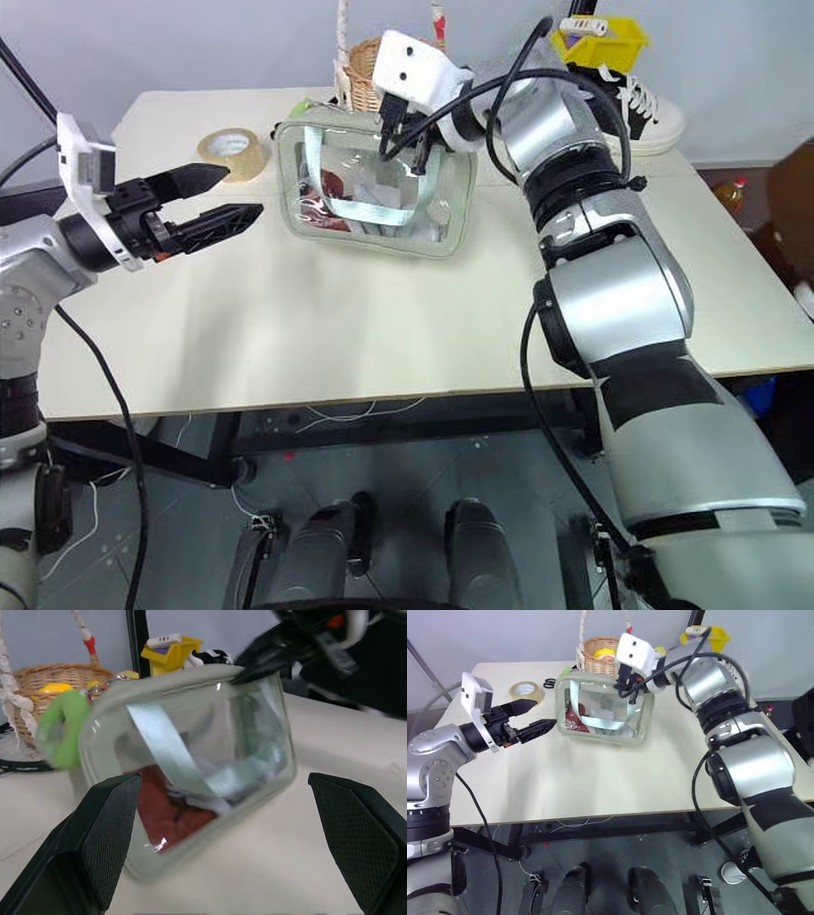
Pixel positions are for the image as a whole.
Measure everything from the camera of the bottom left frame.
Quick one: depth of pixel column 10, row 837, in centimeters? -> Approximately 30.0 centimeters
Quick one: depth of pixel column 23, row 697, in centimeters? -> Approximately 38.0 centimeters
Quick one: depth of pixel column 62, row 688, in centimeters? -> Approximately 51.0 centimeters
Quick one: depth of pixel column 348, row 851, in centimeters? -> Approximately 7.5 centimeters
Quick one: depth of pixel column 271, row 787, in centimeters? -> Approximately 30.1 centimeters
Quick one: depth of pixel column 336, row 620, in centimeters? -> Approximately 20.4 centimeters
